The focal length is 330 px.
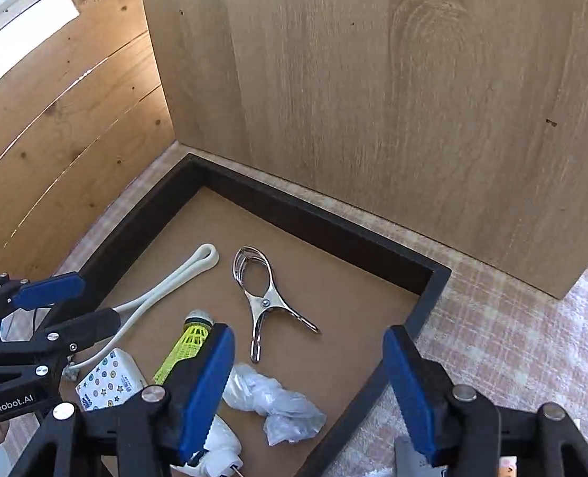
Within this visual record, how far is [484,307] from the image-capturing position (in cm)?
24.8

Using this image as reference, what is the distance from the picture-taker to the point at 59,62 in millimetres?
317

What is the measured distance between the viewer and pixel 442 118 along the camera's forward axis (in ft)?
0.701

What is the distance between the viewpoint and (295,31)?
0.241 m

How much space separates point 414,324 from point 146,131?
458mm

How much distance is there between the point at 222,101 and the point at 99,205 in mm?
248

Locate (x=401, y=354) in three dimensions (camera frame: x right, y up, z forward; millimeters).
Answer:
(34, -37, 96)

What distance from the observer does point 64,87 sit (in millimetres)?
337

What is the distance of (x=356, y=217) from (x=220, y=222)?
0.153 metres

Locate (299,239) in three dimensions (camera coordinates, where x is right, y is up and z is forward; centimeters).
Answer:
(0.6, -0.1, 33.0)

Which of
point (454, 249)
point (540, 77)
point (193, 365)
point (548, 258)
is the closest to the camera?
point (193, 365)

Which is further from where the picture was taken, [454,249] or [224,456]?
[454,249]

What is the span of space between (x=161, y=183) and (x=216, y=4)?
0.214 meters

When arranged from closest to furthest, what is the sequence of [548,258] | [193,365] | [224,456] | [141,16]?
[193,365]
[224,456]
[548,258]
[141,16]

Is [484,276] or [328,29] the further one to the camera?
[484,276]

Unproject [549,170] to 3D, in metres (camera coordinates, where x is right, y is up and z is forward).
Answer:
(0.183, 0.051, 0.178)

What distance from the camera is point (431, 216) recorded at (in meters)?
0.279

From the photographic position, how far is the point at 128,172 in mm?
451

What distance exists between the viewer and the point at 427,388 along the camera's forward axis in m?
0.077

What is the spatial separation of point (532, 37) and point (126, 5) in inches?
20.29

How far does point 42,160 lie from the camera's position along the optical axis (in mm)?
344

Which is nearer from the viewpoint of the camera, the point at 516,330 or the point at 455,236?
the point at 516,330

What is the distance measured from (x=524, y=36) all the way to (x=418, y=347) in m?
0.248
